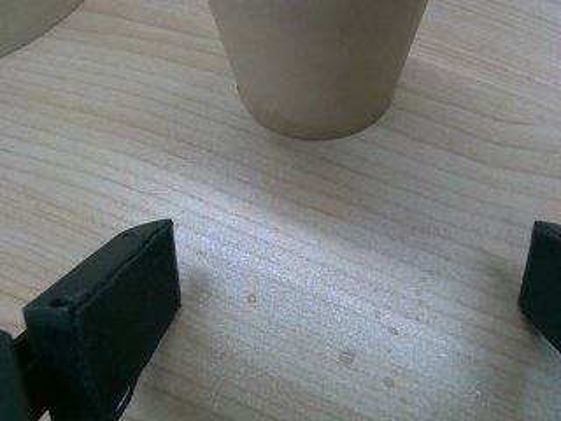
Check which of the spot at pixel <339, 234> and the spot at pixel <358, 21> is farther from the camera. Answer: the spot at pixel <339, 234>
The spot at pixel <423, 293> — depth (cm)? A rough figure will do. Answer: ~10 cm
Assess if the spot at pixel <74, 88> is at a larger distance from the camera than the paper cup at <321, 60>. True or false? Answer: true
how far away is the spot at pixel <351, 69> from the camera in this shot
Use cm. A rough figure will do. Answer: ~9 cm
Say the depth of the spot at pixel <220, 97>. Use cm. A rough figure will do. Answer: ~13 cm
